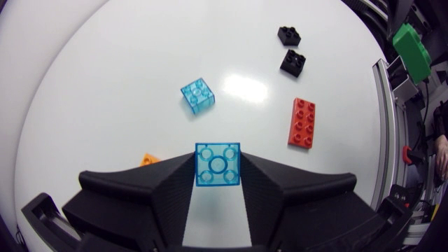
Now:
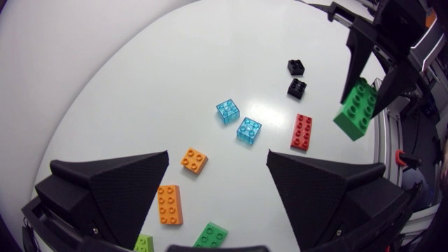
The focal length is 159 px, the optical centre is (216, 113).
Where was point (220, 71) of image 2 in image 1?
[189, 40]
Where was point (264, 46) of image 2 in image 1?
[247, 10]
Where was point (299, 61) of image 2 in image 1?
[293, 28]
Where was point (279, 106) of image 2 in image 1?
[270, 86]
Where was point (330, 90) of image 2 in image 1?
[332, 67]
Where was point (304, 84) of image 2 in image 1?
[303, 58]
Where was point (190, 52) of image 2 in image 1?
[153, 20]
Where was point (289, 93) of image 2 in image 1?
[283, 68]
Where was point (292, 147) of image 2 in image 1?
[290, 145]
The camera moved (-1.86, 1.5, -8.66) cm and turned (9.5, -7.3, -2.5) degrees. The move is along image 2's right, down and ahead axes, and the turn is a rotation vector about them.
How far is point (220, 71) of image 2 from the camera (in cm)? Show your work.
In image 1: (189, 40)
Lens distortion: too large to triangulate
Depth by eye ≈ 36.1 cm
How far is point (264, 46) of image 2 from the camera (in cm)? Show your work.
In image 1: (247, 10)
Lens distortion: too large to triangulate
Depth by eye ≈ 39.3 cm
